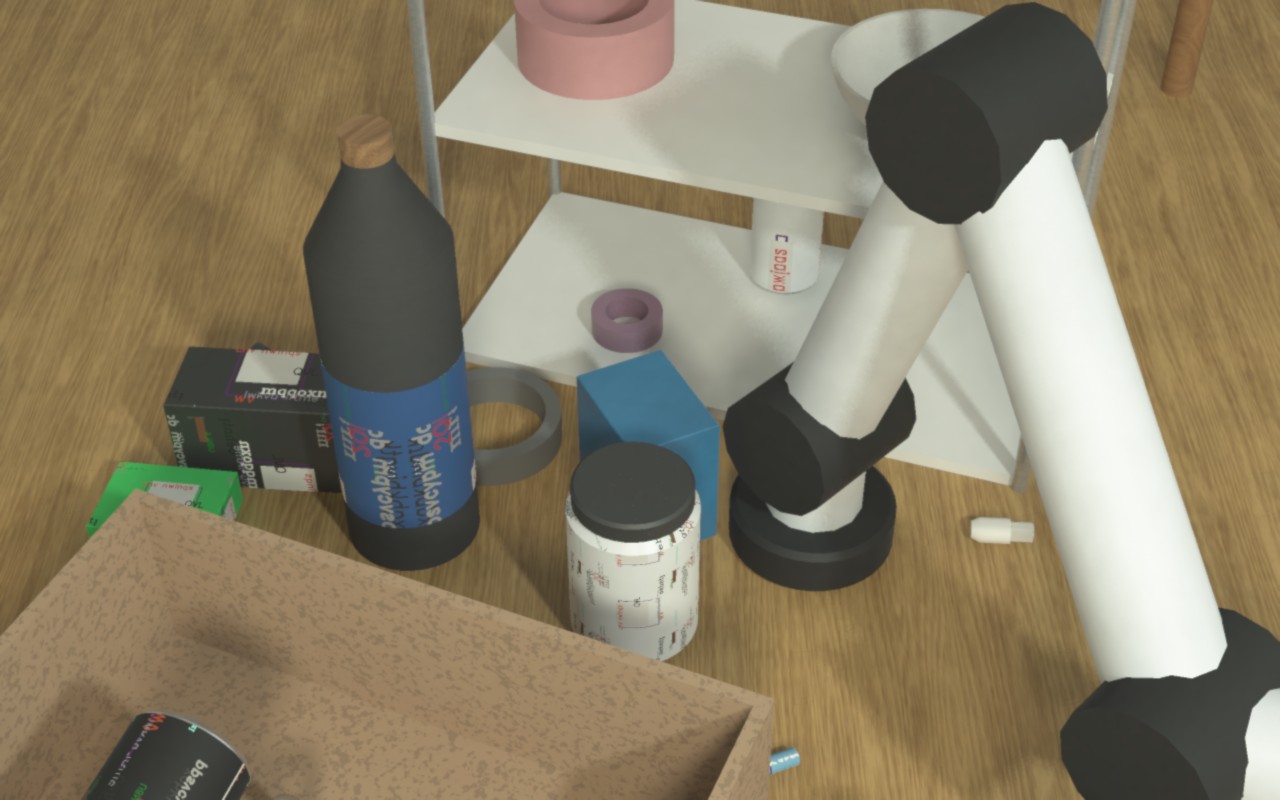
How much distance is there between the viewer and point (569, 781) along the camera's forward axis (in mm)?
1025

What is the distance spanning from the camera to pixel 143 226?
1.441m

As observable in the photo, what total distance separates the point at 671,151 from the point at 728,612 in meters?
0.300

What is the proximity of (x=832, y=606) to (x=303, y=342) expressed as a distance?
0.461 meters

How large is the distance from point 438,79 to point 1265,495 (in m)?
0.814

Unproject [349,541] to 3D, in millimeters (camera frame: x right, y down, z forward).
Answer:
(-193, 94, 1174)

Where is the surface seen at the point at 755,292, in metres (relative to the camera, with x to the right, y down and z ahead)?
(0.089, -0.083, 1.356)

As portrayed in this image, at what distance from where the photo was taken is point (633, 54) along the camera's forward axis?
1.182 metres

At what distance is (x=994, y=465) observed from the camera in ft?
3.975

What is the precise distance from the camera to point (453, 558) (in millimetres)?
1162

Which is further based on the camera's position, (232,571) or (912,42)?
(912,42)

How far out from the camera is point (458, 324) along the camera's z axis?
3.487 ft

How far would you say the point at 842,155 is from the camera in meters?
1.146

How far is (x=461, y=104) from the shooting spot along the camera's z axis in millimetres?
1195

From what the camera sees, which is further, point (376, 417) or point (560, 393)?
point (560, 393)

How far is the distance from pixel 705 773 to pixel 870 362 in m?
0.248

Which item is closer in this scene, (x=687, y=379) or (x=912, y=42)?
(x=912, y=42)

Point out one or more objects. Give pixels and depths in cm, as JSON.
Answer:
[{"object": "bottle", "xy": [392, 357], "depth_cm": 103.4}]
